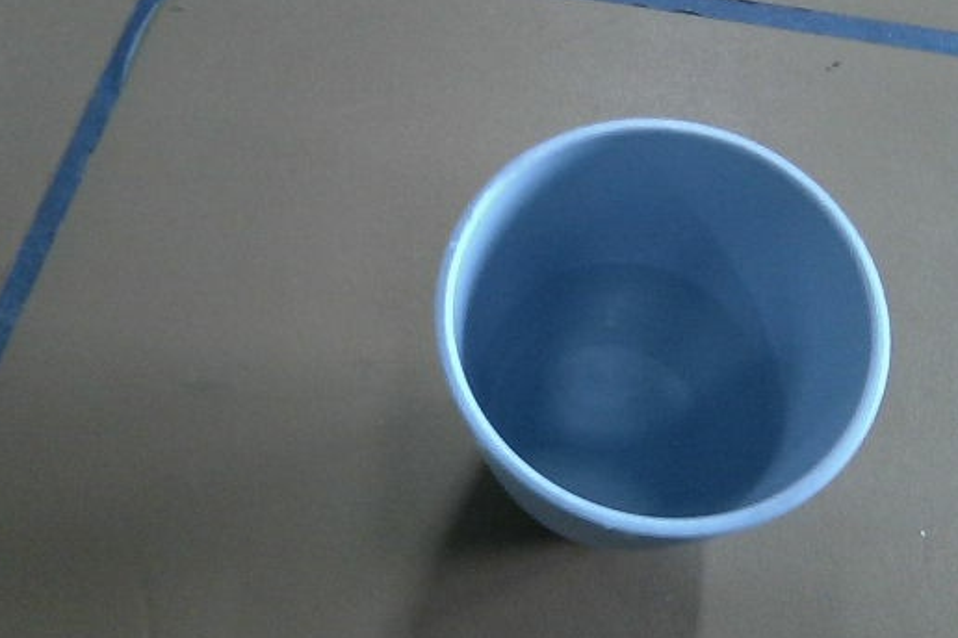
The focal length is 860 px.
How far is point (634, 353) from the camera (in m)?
0.239
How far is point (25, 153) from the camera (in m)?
0.287
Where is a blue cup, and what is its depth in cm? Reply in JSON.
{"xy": [663, 314], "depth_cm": 22.3}
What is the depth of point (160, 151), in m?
0.286
